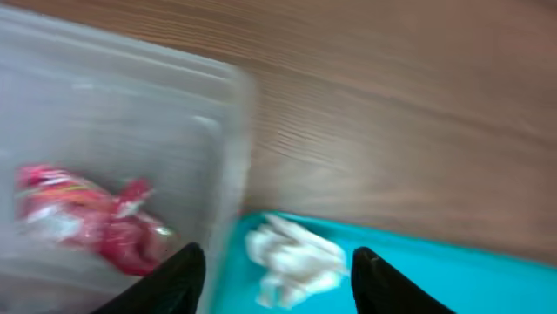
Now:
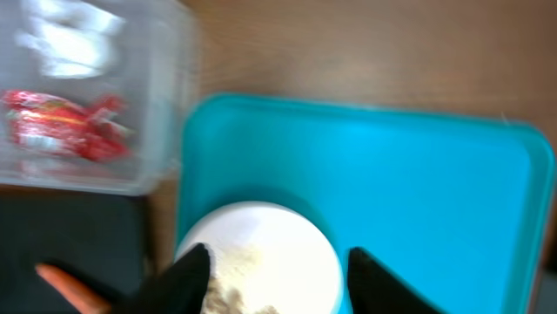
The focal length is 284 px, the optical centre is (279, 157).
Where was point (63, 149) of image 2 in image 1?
[71, 239]
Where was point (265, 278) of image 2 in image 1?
out of view
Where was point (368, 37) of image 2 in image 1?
[429, 163]
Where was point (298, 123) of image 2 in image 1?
[349, 244]
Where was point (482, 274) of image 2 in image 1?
out of view
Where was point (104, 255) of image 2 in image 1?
out of view
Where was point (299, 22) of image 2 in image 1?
[362, 137]
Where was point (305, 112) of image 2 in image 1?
[360, 234]
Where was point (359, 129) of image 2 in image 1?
[413, 260]
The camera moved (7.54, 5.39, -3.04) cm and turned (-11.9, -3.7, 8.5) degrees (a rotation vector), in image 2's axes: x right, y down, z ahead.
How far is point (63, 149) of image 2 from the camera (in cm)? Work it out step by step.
Same point in image 1: (71, 239)
Lens distortion: small
Corrected for the turn = (71, 239) rotated by (11.9, 3.7, -8.5) degrees = (115, 202)
Shift in y = 202 − 149 = 53 px
Pixels from centre = 202 − 157 = 45 px
Depth = (focal length × move down − pixels from centre × move ahead) ÷ shift = (284 × 5.39 − 45 × (-3.04)) ÷ 53 = (1530.76 − (-136.8)) ÷ 53 = 1667.56 ÷ 53 = 31.5 cm
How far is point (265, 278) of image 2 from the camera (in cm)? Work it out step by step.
Same point in image 1: out of view, so can't triangulate
Estimated depth ≈ 33.3 cm
